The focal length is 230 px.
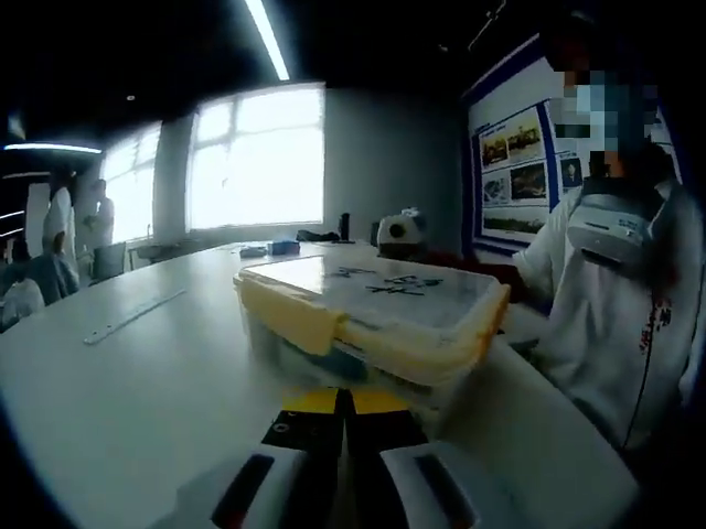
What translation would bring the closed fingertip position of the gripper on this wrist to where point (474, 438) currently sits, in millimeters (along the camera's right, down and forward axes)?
(90, 61, -5)

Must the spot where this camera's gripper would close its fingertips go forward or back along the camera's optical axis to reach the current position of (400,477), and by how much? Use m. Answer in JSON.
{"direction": "back", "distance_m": 0.075}

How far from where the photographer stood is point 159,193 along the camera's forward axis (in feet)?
7.48

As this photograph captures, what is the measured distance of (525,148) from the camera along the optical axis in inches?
46.52

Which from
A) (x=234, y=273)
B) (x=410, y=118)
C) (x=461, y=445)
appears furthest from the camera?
(x=410, y=118)

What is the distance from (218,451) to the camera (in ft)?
0.35

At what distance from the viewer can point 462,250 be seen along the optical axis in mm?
2424

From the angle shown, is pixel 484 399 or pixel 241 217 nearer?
pixel 484 399

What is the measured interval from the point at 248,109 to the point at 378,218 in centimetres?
216.3

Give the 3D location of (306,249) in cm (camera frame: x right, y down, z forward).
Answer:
(-22.4, -15.2, 117.3)

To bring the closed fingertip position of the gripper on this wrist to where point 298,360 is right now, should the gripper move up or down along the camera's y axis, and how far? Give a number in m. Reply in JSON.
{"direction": "down", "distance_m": 0.031}

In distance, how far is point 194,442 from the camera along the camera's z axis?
107mm

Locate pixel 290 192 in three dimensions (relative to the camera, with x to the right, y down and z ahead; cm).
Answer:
(-65.3, -95.9, 239.3)

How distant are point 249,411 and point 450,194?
104.84 inches

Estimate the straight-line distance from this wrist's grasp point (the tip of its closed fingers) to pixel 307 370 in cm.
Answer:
9.7

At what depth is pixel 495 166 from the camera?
5.373 feet

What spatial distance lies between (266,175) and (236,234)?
755mm

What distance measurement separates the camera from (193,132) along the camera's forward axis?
2143 millimetres

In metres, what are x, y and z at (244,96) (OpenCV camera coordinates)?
(-1.354, -2.346, 2.075)

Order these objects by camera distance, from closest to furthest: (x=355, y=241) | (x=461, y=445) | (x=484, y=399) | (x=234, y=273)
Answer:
1. (x=461, y=445)
2. (x=484, y=399)
3. (x=234, y=273)
4. (x=355, y=241)

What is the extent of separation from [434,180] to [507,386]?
253.5 cm

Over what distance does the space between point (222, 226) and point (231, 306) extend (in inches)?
100.11

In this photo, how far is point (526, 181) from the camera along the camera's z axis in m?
1.28

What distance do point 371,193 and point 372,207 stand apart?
0.16 m

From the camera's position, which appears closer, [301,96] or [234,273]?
[234,273]

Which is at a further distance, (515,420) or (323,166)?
(323,166)

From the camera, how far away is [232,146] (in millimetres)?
2249
